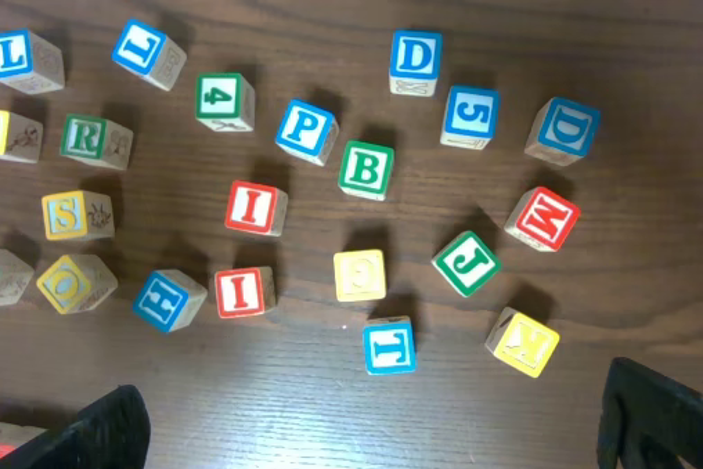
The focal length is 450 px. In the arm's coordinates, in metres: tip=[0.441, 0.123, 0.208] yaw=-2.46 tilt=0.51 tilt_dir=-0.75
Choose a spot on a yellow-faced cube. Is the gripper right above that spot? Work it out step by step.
Yellow-faced cube: pixel (360, 282)
Where the gripper would land: (384, 325)
Gap right in the image ≈ -0.015 m
Gap up in the image ≈ 0.025 m
Image right, in the arm's axes = (cos(yaw), sin(yaw)) = (cos(-2.46), sin(-2.46)) = (-0.777, -0.630)
Image up, in the arm's axes = (-sin(yaw), cos(yaw)) = (0.630, -0.777)
Move = gap right × image right + gap up × image up = -0.015 × (-0.777, -0.630) + 0.025 × (0.630, -0.777) = (0.027, -0.010) m
New position = tip + move = (0.441, 0.123) + (0.027, -0.010) = (0.468, 0.113) m
Length of the move = √(0.027² + (-0.010)²) = 0.029 m
Lined up (within 0.02 m)? 0.029 ≥ 0.02, so no
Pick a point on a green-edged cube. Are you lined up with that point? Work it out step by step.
Green-edged cube: pixel (465, 262)
Where the gripper would land: (384, 325)
Gap right in the image ≈ 0.049 m
Gap up in the image ≈ 0.039 m
Image right, in the arm's axes = (cos(yaw), sin(yaw)) = (cos(-2.46), sin(-2.46)) = (-0.777, -0.630)
Image up, in the arm's axes = (-sin(yaw), cos(yaw)) = (0.630, -0.777)
Move = gap right × image right + gap up × image up = 0.049 × (-0.777, -0.630) + 0.039 × (0.630, -0.777) = (-0.014, -0.061) m
New position = tip + move = (0.441, 0.123) + (-0.014, -0.061) = (0.427, 0.062) m
Length of the move = √((-0.014)² + (-0.061)²) = 0.063 m
Lined up (within 0.02 m)? 0.063 ≥ 0.02, so no
